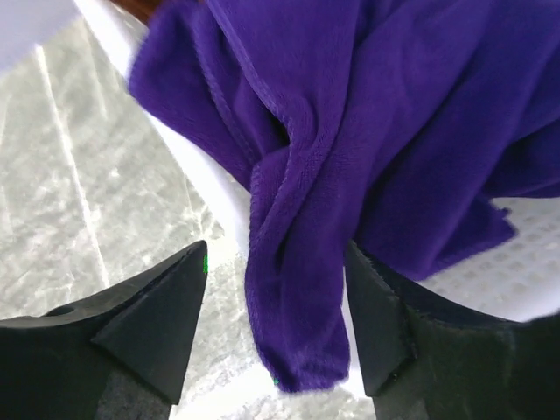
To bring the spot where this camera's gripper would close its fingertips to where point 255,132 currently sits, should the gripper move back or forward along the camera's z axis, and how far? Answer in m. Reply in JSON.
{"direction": "forward", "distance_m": 0.033}

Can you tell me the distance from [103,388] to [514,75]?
0.634ft

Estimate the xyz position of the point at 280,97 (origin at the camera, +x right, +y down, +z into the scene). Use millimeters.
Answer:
(-3, -52, 161)

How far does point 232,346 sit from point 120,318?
0.234 meters

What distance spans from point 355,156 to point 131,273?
9.16 inches

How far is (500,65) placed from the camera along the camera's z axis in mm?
159

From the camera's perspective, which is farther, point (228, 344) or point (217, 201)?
point (228, 344)

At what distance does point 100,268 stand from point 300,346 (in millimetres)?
226

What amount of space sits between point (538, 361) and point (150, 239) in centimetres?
29.3

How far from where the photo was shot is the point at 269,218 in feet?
0.505

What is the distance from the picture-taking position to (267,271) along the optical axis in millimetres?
155

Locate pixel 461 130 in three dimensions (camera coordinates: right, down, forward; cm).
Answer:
(8.5, -3.8, 16.6)

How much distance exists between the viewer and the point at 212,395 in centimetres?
29.3

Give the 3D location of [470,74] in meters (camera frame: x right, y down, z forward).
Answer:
(0.089, -0.065, 0.165)

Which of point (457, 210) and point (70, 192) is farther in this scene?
point (70, 192)

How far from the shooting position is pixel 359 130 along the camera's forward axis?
0.153 m

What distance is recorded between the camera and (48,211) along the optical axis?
0.993ft

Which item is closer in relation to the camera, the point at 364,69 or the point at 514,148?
the point at 364,69

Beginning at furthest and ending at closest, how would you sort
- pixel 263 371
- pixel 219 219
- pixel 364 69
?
pixel 263 371 → pixel 219 219 → pixel 364 69

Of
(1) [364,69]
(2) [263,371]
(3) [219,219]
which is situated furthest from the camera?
(2) [263,371]

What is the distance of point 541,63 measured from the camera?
0.152 meters

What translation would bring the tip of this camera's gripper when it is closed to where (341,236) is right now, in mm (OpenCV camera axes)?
(31, -5, 11)

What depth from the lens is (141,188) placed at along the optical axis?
292mm

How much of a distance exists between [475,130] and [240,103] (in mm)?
117

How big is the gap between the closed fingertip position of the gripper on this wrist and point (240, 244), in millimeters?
33

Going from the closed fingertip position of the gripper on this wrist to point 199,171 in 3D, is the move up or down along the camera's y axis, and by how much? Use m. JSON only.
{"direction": "up", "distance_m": 0.037}

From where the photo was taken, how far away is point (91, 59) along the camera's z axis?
0.960ft
